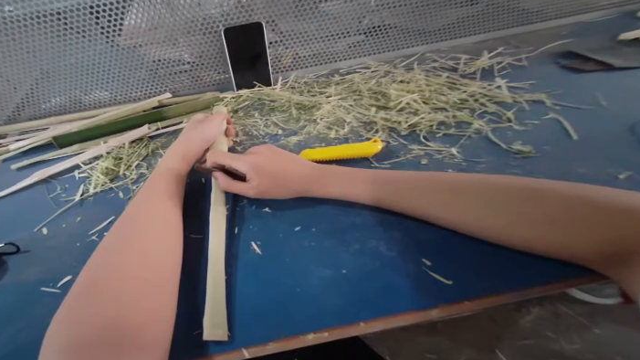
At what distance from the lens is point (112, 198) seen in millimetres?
339

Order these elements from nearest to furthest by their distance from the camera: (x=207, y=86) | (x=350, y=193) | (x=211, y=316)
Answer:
(x=211, y=316) → (x=350, y=193) → (x=207, y=86)

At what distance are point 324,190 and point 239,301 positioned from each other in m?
0.180

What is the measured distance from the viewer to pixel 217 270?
0.900 ft

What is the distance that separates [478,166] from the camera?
0.459m

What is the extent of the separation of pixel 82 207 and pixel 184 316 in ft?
0.827

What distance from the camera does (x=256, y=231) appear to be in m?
0.328

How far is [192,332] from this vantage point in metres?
0.232

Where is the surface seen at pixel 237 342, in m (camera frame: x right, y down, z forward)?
(-0.070, 0.191, 0.242)

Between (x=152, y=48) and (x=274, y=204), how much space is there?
45.5 cm

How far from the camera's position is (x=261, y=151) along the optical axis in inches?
13.12

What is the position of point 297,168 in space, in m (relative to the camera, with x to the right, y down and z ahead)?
(-0.026, -0.017, 0.338)

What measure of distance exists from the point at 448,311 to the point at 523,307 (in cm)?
127.5

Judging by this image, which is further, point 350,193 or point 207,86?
point 207,86

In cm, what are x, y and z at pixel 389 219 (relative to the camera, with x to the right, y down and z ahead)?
(7.2, 6.0, 37.0)

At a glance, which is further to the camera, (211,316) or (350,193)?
(350,193)

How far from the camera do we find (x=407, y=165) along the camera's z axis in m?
0.449

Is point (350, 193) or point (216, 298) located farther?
point (350, 193)

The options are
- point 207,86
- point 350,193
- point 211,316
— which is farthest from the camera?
point 207,86

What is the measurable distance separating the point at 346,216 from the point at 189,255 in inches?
7.60

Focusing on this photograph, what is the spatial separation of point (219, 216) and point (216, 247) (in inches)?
1.87

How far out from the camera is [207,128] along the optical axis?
0.389 metres

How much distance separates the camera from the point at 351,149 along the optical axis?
44.8 cm
